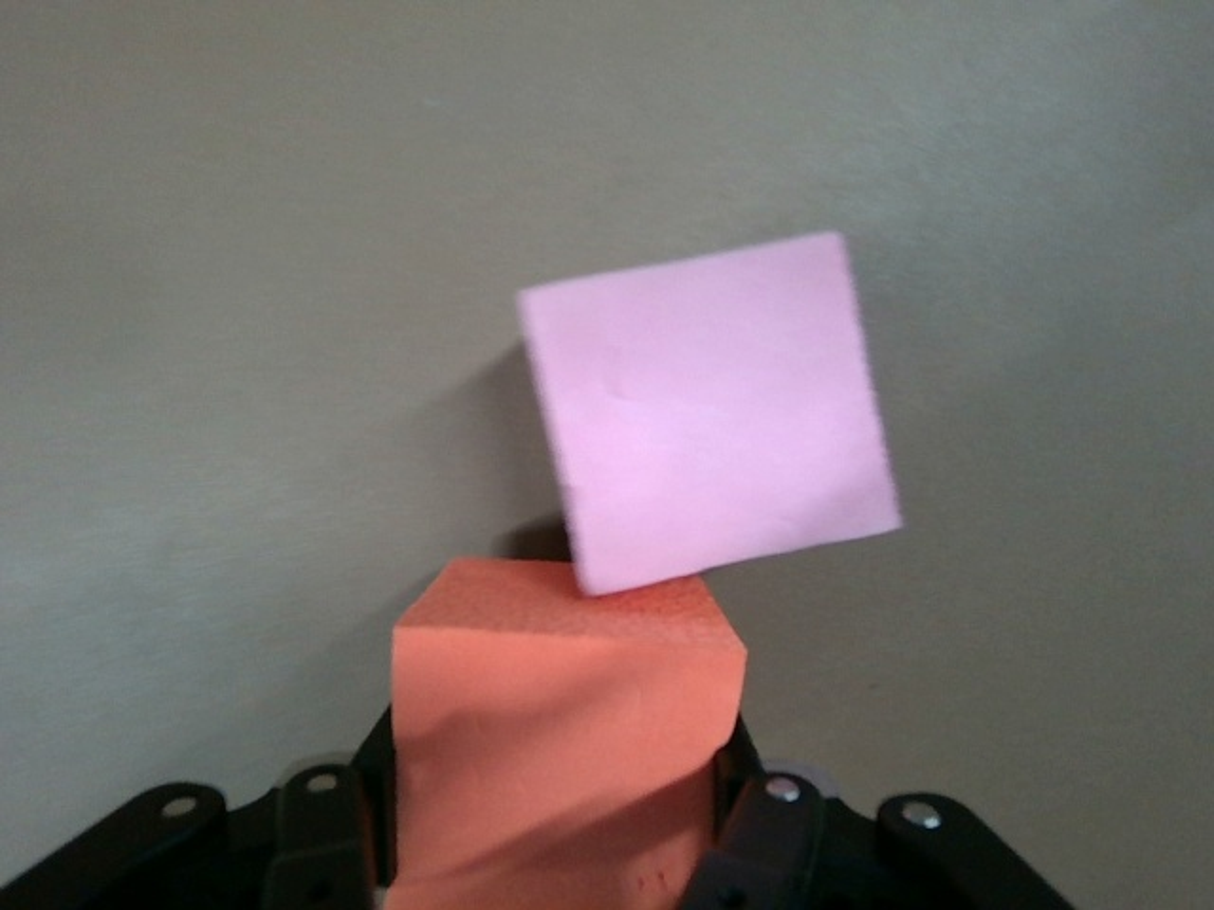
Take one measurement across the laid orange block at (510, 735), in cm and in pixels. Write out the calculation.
Actual span ≈ 5.8 cm
Edges: (395, 733), (725, 740)
Span in the image = √((725 - 395)² + (740 - 733)²) = 330 px
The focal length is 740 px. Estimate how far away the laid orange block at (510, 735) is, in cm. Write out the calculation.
Depth = focal length × actual span / span in the image = 740 × 5.8 / 330 = 13.0 cm
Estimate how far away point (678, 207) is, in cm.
19.5
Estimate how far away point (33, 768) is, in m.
0.192
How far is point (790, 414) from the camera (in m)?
0.140
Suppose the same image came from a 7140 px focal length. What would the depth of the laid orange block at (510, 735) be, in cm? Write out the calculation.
Depth = focal length × actual span / span in the image = 7140 × 5.8 / 330 = 125.5 cm
